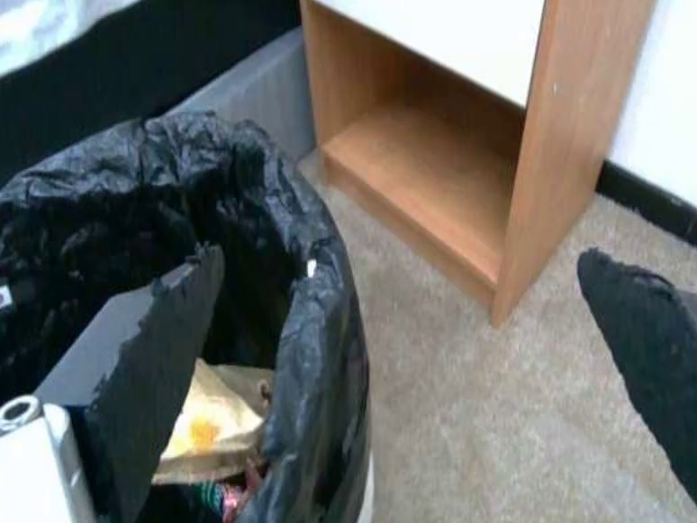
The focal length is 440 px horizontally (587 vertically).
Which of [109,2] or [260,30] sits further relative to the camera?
[260,30]

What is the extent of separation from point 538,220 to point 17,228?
0.547m

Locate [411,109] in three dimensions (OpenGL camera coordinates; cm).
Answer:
(12.3, 21.8, -83.6)

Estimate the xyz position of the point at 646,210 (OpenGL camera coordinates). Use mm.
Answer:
(506, 65, -719)

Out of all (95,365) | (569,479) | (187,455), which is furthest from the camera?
(569,479)

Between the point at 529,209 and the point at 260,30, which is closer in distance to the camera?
the point at 529,209

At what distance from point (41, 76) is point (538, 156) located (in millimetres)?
581

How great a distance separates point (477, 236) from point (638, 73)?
310 mm

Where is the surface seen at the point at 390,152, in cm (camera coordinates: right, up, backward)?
(7.5, 14.5, -77.8)

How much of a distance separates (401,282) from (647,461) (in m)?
0.367

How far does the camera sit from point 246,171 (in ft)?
1.038

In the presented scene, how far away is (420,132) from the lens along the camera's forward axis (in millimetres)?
799

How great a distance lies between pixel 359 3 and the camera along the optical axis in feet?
1.894

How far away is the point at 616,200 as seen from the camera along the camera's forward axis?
2.469 ft

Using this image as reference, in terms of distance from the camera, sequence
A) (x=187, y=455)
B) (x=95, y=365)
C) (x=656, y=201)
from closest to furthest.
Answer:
(x=95, y=365)
(x=187, y=455)
(x=656, y=201)

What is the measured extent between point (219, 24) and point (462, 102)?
0.445 meters

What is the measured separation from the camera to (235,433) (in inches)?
12.94

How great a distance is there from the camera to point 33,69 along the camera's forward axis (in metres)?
0.526

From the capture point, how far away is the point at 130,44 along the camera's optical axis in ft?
1.972

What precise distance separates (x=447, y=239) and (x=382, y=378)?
0.186 m

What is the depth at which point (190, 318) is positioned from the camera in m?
0.109

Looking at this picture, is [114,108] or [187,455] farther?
[114,108]

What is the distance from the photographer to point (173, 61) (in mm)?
651
